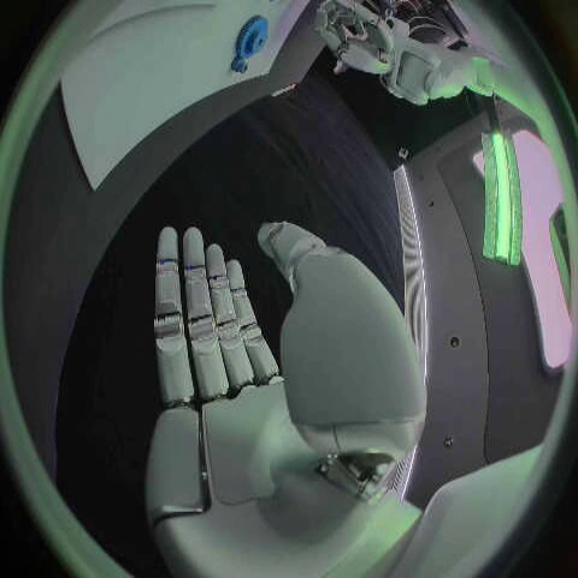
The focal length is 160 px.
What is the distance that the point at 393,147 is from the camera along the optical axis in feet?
6.158

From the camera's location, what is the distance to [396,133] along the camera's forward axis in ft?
5.478

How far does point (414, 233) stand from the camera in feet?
5.234

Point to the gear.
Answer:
[251, 40]
